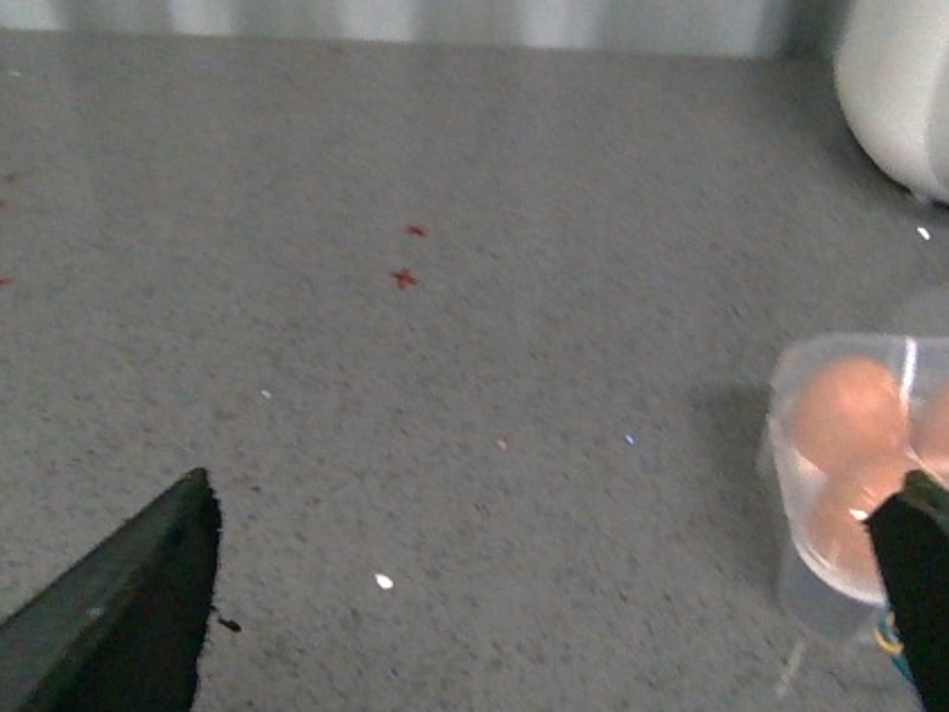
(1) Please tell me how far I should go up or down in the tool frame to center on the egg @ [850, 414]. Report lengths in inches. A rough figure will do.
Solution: It's 5 inches down.
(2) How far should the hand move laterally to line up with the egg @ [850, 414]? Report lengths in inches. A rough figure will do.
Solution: Just about 5 inches right.
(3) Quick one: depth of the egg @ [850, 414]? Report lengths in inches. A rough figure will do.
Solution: Roughly 12 inches.
